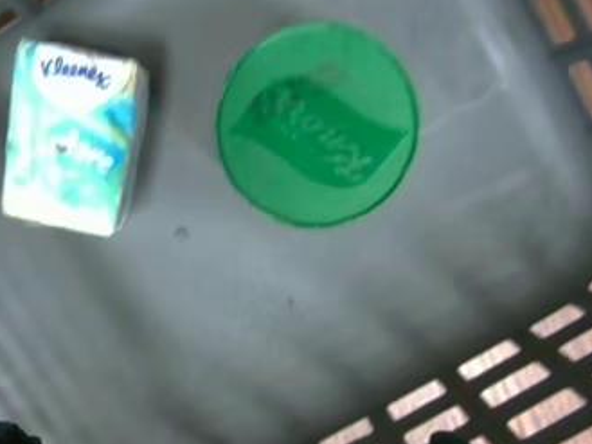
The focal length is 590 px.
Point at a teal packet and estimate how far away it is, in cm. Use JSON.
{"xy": [76, 87], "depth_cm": 23.9}
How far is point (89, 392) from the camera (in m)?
0.29
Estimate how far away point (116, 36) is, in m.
0.26
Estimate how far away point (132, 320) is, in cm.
28.5
